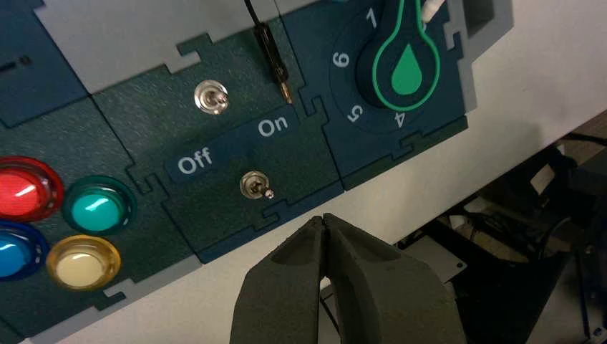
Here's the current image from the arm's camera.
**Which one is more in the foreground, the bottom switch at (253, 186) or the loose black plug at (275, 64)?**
The loose black plug.

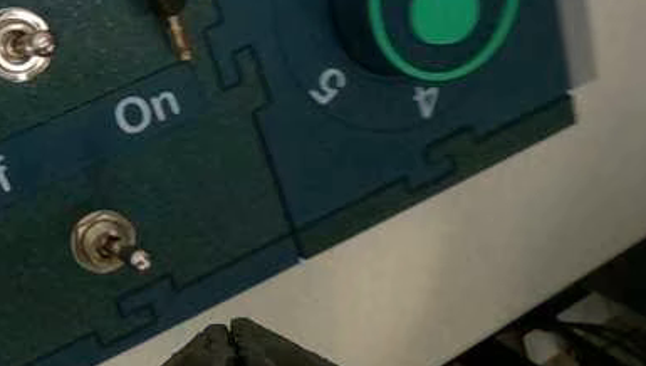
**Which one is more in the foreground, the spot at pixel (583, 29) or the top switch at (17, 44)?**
The top switch at (17, 44).

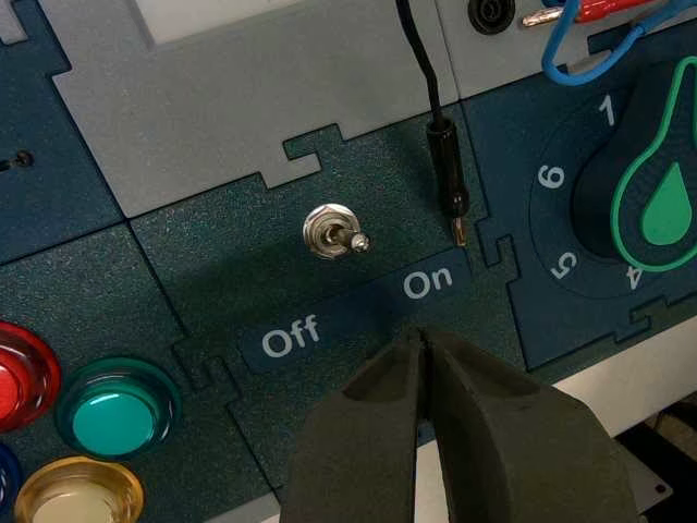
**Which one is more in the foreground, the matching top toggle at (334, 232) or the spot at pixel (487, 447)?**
The spot at pixel (487, 447).

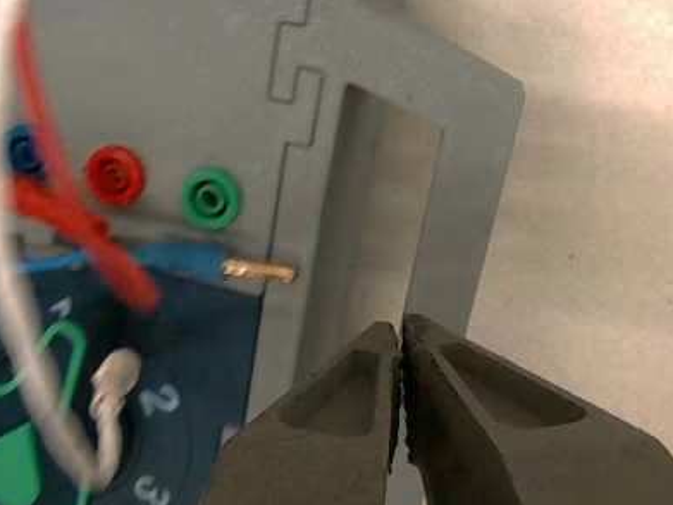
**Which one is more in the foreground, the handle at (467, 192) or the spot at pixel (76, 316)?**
The handle at (467, 192).

